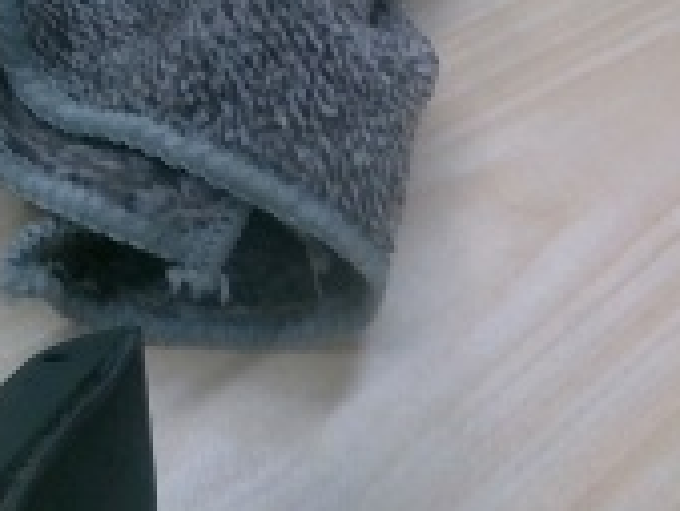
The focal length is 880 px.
1. So is point (54,207) further from the camera than 0.2 meters, would you say? Answer yes or no.
No.
2. distance camera point (492,259)
0.181 meters.
3. how far between the crumpled grey sock at (195,62) and point (150,179)
0.019 meters.
4. Which of these is closer to the viewer: point (609,364) or the crumpled grey sock at (195,62)?
The crumpled grey sock at (195,62).
5. is point (581,335) behind point (223,203) depth-wise
Answer yes or no.
Yes.
6. What's the depth to point (150,179)?
0.137 meters.
7. Estimate the distance between the camera and point (239,58).
0.134 meters.
